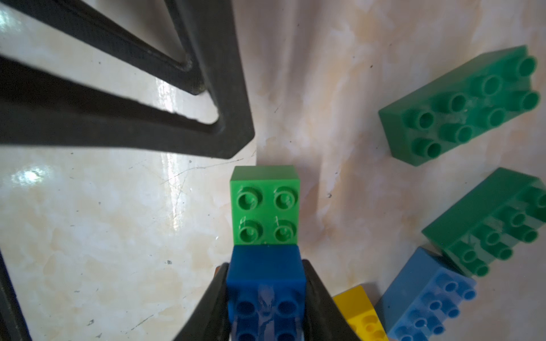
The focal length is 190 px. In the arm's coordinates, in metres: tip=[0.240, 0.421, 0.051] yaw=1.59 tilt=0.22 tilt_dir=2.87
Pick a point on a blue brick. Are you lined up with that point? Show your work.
Blue brick: at (266, 283)
Going straight down, the gripper lands at: (268, 274)
Offset right in the image: about -0.002 m
Offset up in the image: about 0.010 m (as if seen from straight overhead; perspective puts the point's pixel below the landing spot)
Image right, in the arm's axes = (cos(yaw), sin(yaw)) = (cos(1.59), sin(1.59)) = (-0.019, 1.000)
Image up, in the arm's axes = (-sin(yaw), cos(yaw)) = (-1.000, -0.019)
Move = offset right * image right + offset up * image up = -0.002 * (-0.019, 1.000) + 0.010 * (-1.000, -0.019) = (-0.010, -0.002) m
Goal = tip + move = (0.240, 0.421) + (-0.010, -0.002) = (0.230, 0.419) m
Distance to move = sqrt((-0.010)^2 + (-0.002)^2) = 0.010 m
Lined up (within 0.02 m)? 0.010 < 0.02, so yes
